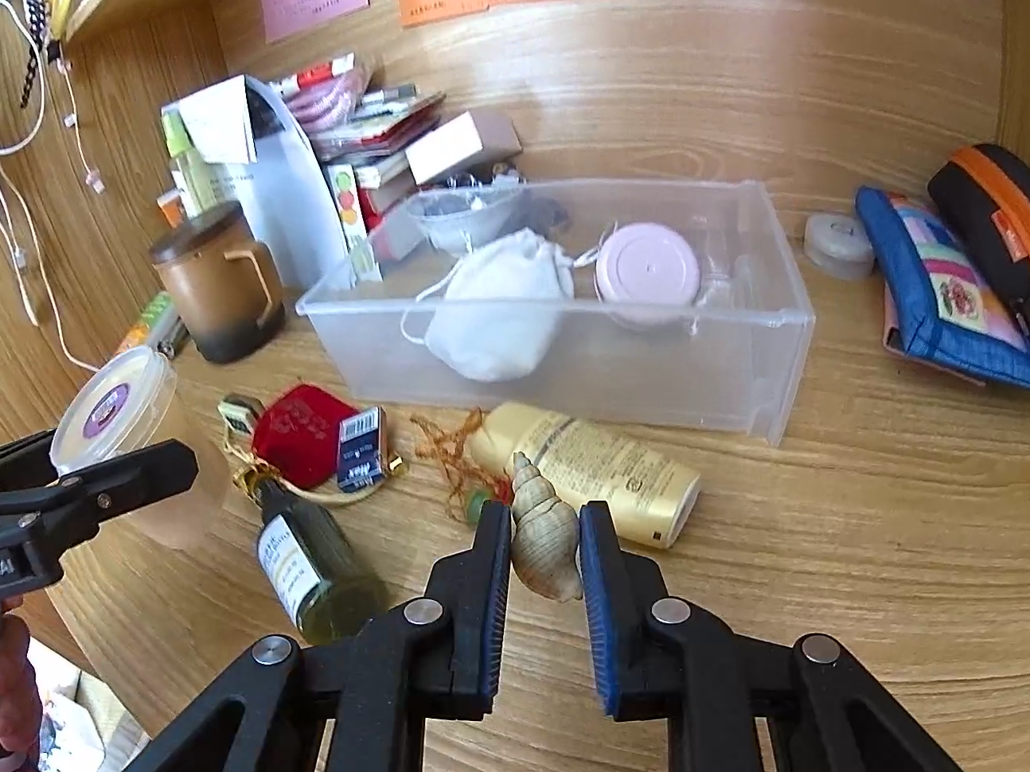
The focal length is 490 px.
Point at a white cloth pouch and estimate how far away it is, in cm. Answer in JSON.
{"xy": [491, 340], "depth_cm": 22.7}
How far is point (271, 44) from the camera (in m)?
0.375
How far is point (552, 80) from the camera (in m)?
0.354
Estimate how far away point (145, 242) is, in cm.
37.6
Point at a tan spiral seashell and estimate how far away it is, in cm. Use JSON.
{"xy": [544, 544], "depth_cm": 11.4}
